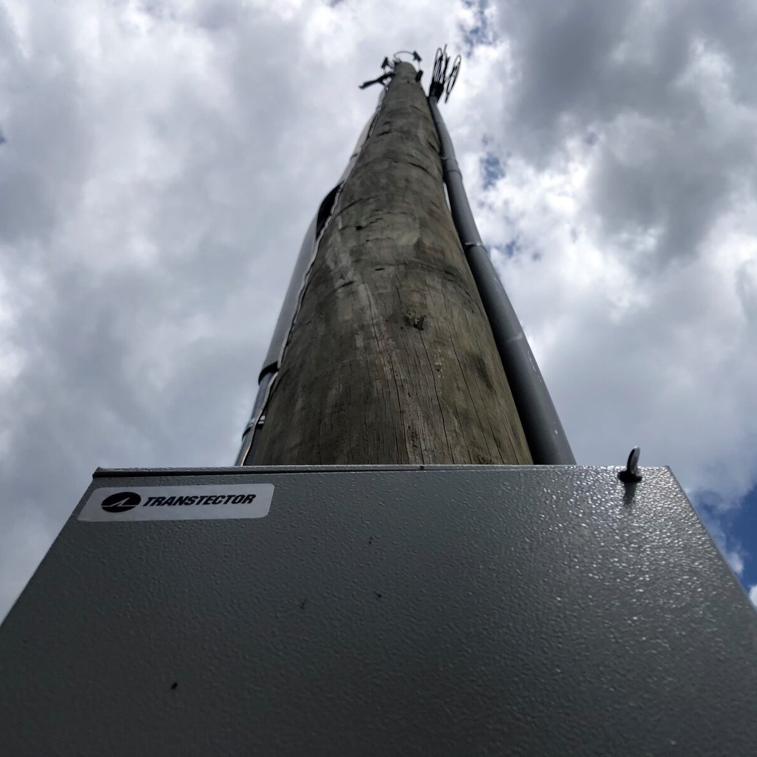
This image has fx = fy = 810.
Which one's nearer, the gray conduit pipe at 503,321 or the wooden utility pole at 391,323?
the wooden utility pole
